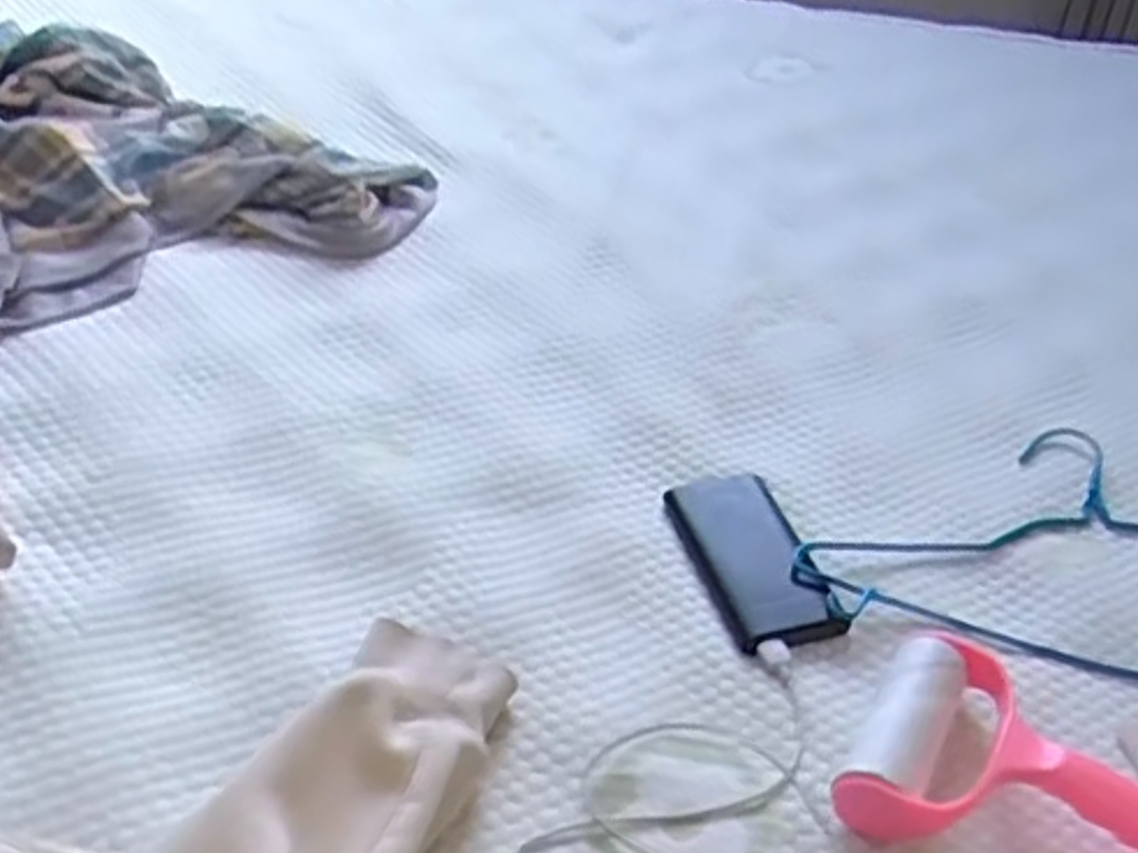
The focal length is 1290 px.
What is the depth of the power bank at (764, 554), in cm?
79.2
